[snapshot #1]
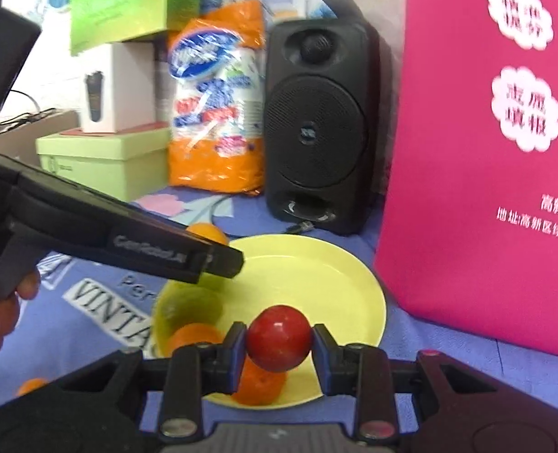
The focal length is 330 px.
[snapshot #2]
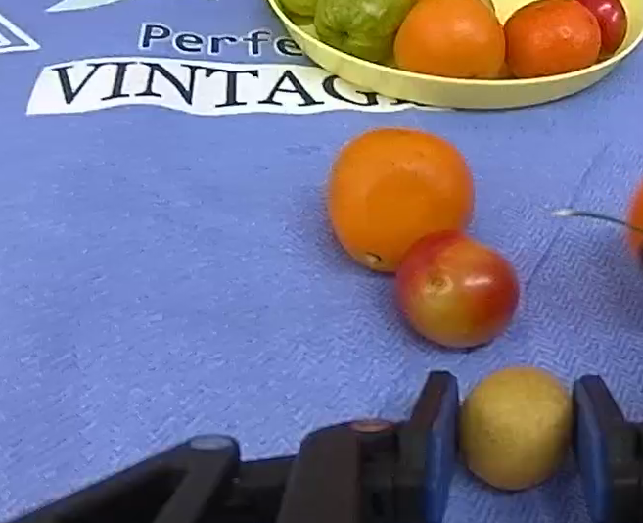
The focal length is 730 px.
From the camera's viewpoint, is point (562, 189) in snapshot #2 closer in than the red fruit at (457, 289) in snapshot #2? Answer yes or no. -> No
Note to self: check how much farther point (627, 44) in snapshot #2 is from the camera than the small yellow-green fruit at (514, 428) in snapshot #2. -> Roughly 14.7 centimeters farther from the camera.
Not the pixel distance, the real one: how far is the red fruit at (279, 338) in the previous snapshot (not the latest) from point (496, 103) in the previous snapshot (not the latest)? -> Straight line: 24.2 centimeters.
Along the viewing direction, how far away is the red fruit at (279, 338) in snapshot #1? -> Estimated at 12.2 centimeters.
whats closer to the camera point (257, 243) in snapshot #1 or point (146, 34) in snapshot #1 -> Looks like point (257, 243) in snapshot #1.
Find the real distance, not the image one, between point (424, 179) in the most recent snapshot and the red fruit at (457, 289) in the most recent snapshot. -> They're about 3.6 centimeters apart.
